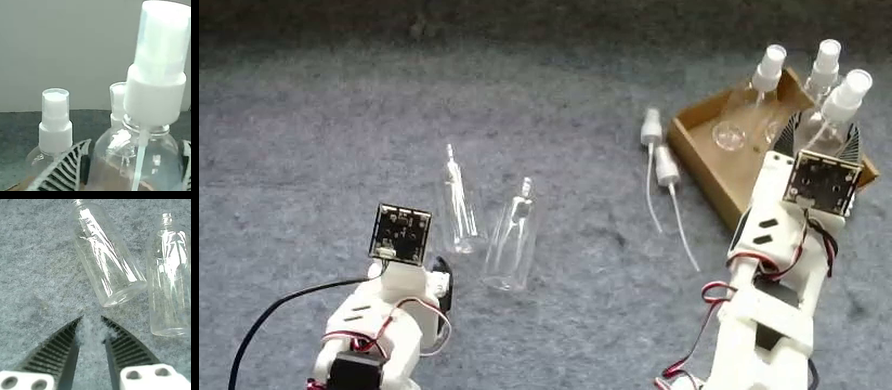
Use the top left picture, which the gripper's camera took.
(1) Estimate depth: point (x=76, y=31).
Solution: The camera is 40.3 centimeters from point (x=76, y=31).
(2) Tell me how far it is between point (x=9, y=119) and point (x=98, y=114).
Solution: roughly 13.5 centimeters
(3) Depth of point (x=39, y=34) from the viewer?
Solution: Roughly 39.4 centimeters from the viewpoint.
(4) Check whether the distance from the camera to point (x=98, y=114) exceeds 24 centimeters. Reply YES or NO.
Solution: YES
